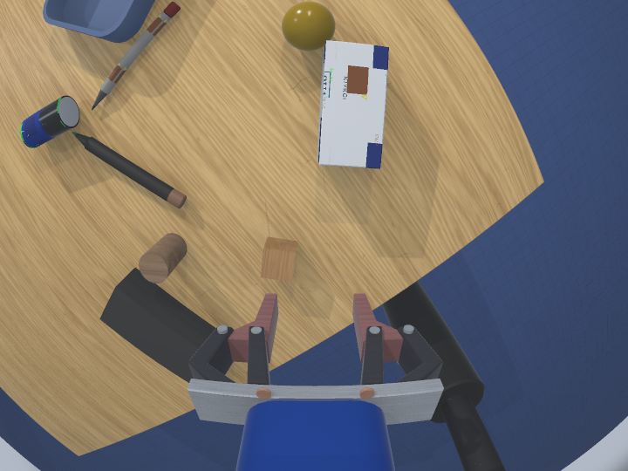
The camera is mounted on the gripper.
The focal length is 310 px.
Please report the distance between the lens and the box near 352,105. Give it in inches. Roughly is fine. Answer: From where the picture was taken, the box near 352,105 is about 8 in away.
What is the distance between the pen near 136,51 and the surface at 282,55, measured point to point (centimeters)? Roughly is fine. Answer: Going straight from the pen near 136,51 to the surface at 282,55 covers 13 cm.
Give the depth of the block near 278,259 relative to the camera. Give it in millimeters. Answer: Looking through the camera, the block near 278,259 is about 250 mm away.
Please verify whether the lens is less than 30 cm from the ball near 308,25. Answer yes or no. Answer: yes
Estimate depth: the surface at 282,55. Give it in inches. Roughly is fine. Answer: Measured from the camera, the surface at 282,55 is 9 in away.
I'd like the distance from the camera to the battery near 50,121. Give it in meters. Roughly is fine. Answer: Measured from the camera, the battery near 50,121 is 0.19 m away.
